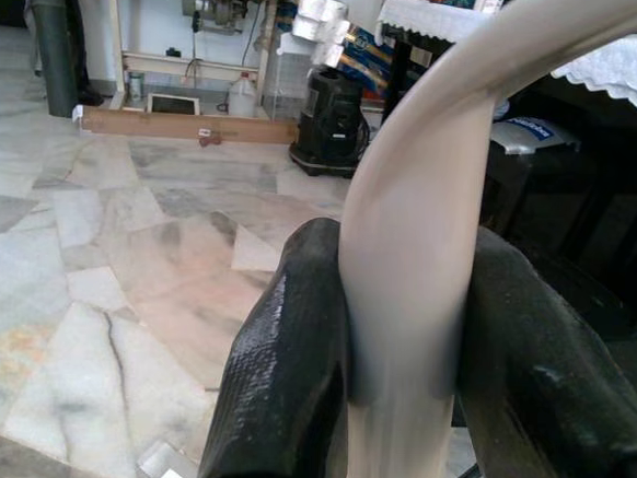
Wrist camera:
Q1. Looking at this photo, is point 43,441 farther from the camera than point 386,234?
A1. Yes.

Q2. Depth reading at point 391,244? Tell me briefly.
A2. Looks like 6.4cm.

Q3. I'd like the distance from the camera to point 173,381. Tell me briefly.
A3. Depth: 88.8cm.

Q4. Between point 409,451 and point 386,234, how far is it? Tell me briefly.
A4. 4.6cm

